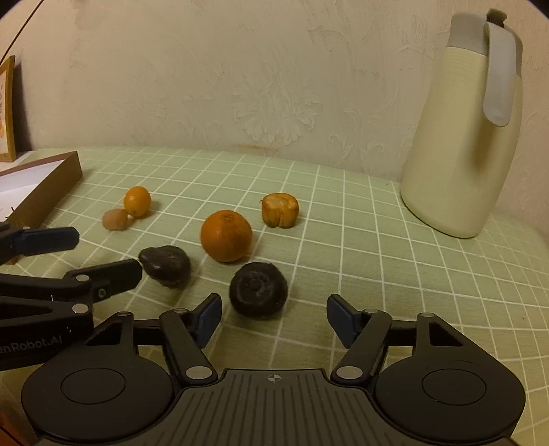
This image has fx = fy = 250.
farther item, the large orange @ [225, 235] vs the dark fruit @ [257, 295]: the large orange
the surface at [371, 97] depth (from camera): 31 centimeters
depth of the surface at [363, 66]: 29 centimeters
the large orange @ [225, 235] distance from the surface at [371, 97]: 29 centimeters
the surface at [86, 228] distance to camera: 24 centimeters
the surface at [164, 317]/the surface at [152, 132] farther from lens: the surface at [152, 132]
